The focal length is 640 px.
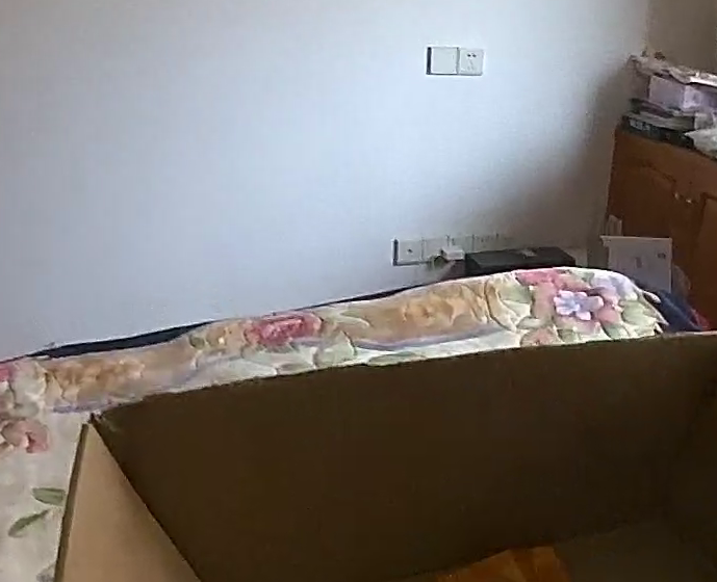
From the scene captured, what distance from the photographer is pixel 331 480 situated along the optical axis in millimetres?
262

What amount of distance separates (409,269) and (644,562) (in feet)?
5.736

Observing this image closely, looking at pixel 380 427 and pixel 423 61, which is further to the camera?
pixel 423 61

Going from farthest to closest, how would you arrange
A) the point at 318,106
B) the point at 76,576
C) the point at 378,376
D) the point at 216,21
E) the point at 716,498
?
1. the point at 318,106
2. the point at 216,21
3. the point at 716,498
4. the point at 378,376
5. the point at 76,576

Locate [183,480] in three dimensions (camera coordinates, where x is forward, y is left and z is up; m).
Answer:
(0.245, 0.073, -0.074)

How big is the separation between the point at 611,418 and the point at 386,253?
171.5cm

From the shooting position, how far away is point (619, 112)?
77.73 inches

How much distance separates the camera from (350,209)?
190.2cm

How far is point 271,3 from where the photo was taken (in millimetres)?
1602

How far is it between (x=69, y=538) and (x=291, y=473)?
108mm

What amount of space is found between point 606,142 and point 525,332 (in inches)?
47.82

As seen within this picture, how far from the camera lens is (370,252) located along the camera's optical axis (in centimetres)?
197.5

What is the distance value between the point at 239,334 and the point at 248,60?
89.8 centimetres

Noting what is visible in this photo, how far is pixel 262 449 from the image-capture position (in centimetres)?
24.9

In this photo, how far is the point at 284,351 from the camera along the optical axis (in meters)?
1.041

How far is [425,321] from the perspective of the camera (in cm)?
111.0

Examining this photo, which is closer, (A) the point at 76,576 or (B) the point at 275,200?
(A) the point at 76,576

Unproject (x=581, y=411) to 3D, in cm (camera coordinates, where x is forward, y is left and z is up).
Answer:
(27.6, -10.1, -5.3)

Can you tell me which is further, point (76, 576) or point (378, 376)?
point (378, 376)

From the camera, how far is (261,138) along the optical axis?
174.6cm

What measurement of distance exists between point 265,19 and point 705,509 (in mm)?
1640

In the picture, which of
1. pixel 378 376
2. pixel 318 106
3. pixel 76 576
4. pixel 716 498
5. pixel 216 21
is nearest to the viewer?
pixel 76 576

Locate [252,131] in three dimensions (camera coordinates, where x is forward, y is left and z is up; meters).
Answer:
(1.733, 0.298, 0.451)
